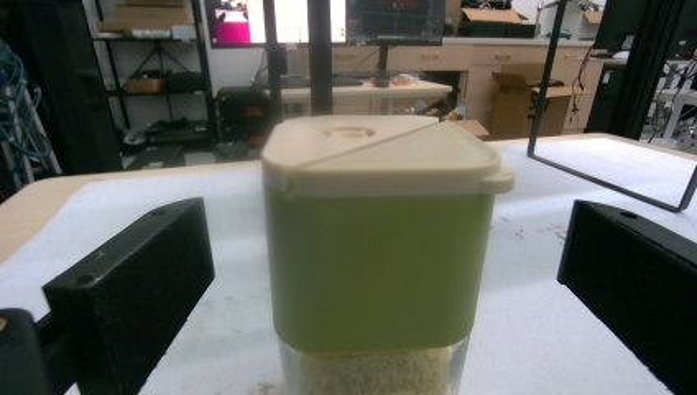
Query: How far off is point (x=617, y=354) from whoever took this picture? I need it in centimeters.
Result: 19.0 cm
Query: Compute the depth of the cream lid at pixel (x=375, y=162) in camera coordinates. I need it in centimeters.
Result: 8.1 cm
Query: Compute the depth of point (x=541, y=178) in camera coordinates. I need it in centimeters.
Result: 43.0 cm
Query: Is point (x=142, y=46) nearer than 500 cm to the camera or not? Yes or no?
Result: Yes
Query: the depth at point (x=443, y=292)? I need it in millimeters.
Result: 91 mm
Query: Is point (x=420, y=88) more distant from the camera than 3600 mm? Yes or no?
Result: No
